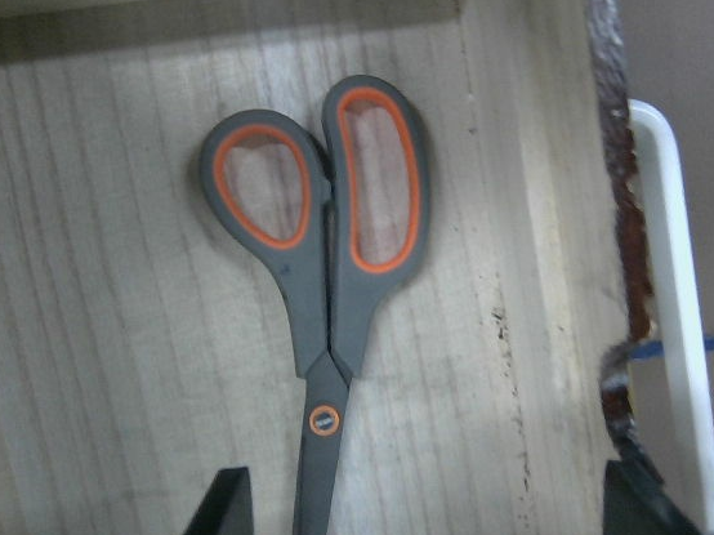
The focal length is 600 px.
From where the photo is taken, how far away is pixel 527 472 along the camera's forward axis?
0.229 metres

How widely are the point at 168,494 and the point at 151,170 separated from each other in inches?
4.52

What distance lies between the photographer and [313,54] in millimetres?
208

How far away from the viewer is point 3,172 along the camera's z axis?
0.204 m

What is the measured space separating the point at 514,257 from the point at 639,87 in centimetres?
18.3

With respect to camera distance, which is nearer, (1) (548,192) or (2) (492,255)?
(1) (548,192)

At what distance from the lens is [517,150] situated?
0.603ft

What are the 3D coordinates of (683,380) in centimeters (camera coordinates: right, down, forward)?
(11.0, 3.8, 19.6)

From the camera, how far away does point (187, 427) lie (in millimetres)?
216

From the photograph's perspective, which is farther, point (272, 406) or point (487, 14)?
point (272, 406)

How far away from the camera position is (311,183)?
8.08 inches

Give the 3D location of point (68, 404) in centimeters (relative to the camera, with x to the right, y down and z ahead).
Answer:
(-10.0, 4.7, 21.1)

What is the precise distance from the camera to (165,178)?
20.8 cm

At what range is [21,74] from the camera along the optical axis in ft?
0.661

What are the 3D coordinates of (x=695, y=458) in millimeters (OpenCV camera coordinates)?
(116, 65, 199)

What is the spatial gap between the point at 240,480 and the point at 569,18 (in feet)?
0.468

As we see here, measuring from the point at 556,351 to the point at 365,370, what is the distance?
0.070m

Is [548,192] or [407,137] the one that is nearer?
[548,192]

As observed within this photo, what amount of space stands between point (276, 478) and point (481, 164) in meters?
0.138

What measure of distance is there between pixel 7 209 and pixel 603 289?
193 millimetres

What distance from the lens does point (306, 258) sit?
0.206 meters

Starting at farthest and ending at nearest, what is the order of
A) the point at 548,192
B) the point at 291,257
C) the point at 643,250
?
the point at 291,257 → the point at 548,192 → the point at 643,250

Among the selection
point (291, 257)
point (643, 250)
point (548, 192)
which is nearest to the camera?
point (643, 250)
